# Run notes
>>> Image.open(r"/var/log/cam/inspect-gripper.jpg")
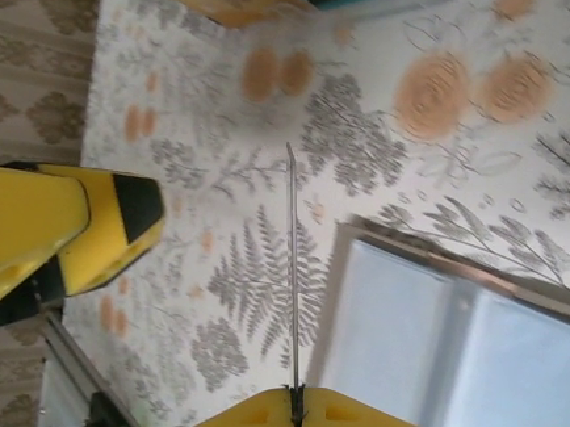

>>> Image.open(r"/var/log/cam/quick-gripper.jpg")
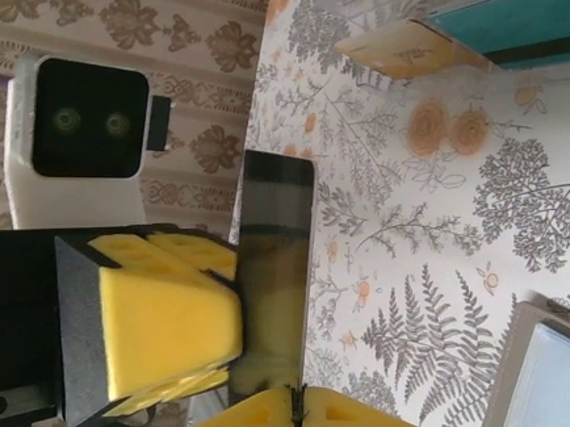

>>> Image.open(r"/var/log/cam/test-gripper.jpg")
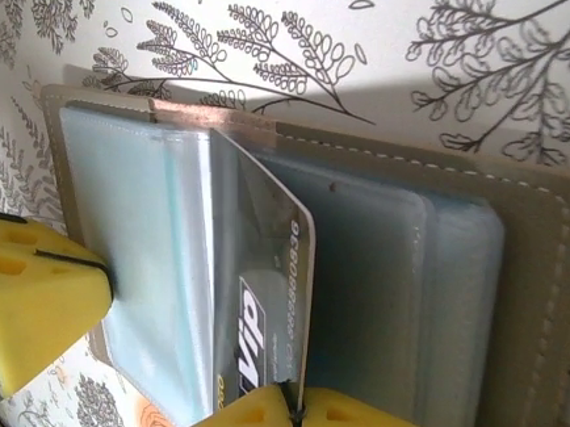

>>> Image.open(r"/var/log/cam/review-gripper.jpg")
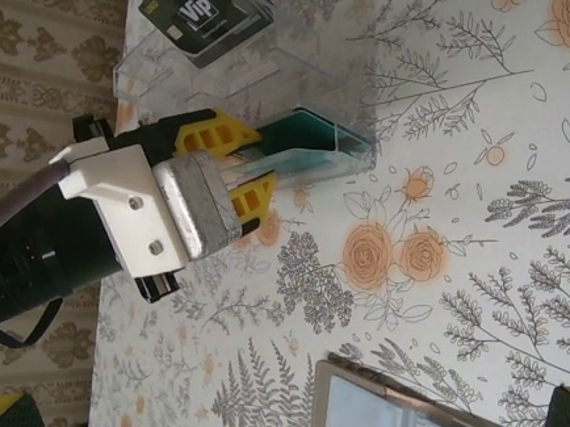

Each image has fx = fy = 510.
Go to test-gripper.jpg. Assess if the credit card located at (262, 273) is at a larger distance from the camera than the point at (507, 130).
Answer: yes
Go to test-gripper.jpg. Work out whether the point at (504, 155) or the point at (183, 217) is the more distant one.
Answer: the point at (183, 217)
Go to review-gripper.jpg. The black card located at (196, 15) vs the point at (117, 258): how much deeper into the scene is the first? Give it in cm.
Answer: 5.7 centimeters
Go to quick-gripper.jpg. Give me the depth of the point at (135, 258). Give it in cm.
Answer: 14.8 centimeters
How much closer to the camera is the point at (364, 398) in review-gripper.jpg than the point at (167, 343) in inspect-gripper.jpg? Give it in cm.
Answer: 15.1 centimeters
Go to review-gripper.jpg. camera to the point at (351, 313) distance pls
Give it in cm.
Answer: 31.5 centimeters
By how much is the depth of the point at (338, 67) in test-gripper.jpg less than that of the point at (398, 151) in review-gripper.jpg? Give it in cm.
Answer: 20.2 centimeters
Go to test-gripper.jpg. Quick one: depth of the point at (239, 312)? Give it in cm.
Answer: 11.9 centimeters
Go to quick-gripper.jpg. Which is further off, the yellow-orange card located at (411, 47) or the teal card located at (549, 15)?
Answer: the yellow-orange card
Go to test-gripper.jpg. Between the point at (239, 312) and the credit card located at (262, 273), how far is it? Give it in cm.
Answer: 1.8 centimeters
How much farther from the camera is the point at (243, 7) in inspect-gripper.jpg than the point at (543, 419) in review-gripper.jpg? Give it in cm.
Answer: 12.2 centimeters
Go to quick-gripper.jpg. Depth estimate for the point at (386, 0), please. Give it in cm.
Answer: 39.3 centimeters
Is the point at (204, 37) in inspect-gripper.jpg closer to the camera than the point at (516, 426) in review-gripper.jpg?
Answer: no
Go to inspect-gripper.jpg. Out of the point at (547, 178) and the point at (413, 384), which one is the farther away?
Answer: the point at (413, 384)
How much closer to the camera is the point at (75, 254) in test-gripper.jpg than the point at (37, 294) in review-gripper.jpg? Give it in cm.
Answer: 8.5 centimeters
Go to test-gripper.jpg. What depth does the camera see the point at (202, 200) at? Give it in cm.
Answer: 12.3 centimeters
